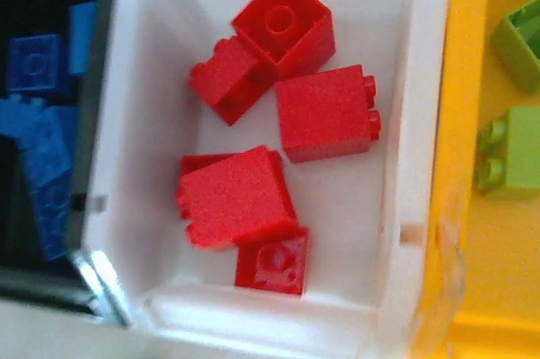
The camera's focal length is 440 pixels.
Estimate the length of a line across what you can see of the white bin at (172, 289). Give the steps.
Real span ≈ 12.0 cm
Opposite edges: (99, 135), (431, 166)
Span in pixels = √((431 − 99)² + (166 − 135)²) = 333 px
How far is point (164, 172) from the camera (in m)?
0.209
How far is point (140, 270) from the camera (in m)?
0.199
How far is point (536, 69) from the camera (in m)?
0.175
